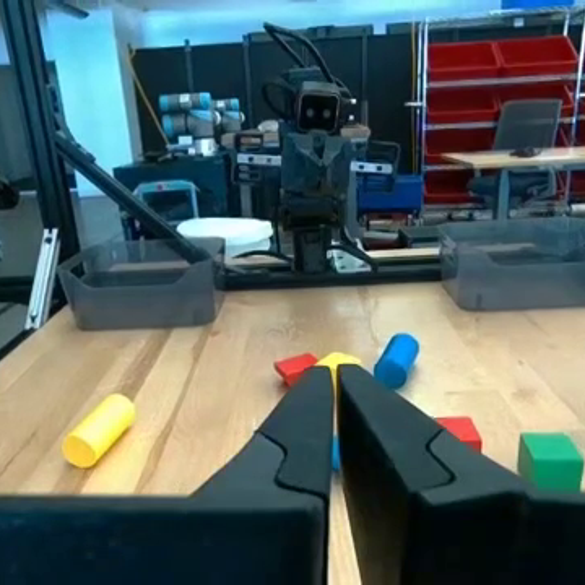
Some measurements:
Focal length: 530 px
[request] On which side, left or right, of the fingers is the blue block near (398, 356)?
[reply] Right.
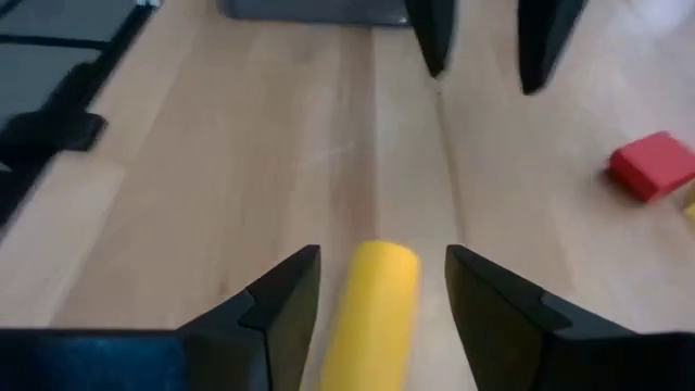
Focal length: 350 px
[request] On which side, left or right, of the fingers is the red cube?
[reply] Right.
